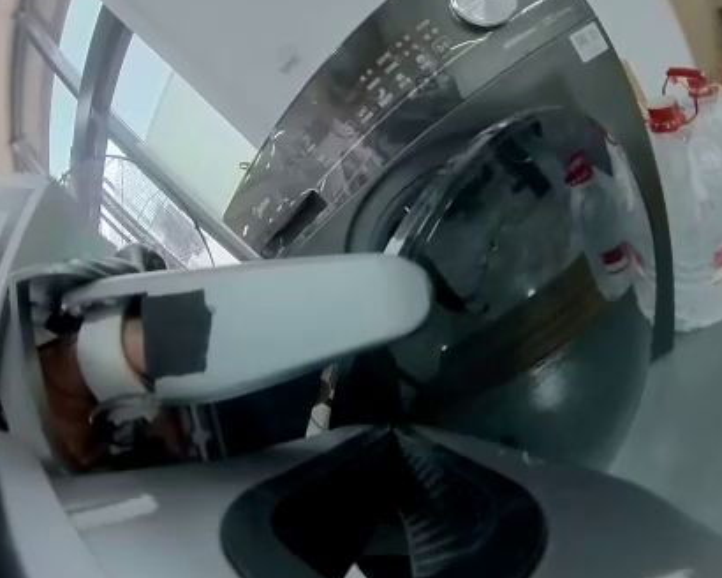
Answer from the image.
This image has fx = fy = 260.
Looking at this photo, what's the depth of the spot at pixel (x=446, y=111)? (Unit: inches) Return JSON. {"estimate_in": 9.6}
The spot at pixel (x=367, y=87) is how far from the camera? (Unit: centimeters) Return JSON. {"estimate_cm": 25.0}
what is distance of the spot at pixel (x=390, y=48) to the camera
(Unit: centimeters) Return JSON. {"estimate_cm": 21.9}
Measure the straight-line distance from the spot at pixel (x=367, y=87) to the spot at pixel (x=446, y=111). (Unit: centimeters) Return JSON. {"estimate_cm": 8.9}
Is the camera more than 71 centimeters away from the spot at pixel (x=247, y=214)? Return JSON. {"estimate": false}
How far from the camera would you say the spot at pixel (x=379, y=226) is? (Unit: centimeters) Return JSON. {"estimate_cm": 37.6}
